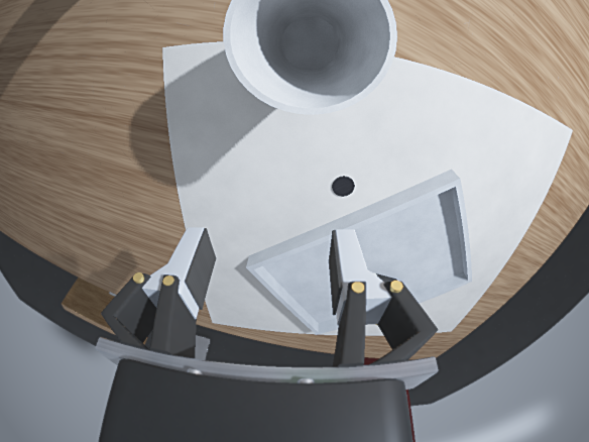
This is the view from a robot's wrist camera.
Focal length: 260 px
<question>Camera-to-surface at column 149, row 0 range? Give it in mm.</question>
<answer>145 mm.</answer>
<question>How far from the camera would you say the cup near column 310, row 40 is? Give it in mm.</question>
<answer>169 mm.</answer>
<question>Need depth of the coin near column 343, row 186 from the camera. Give it in mm.</question>
<answer>249 mm.</answer>
<question>Give the depth of the surface at column 100, row 72 relative to the camera. Give it in mm.</question>
<answer>182 mm.</answer>
<question>Nearer to camera: the tray near column 387, row 246, or the surface at column 163, row 131?</question>
<answer>The surface at column 163, row 131.</answer>
<question>Between the cup near column 310, row 40 and the surface at column 149, row 0, how far is it? Give it in mm.</question>
<answer>153 mm.</answer>
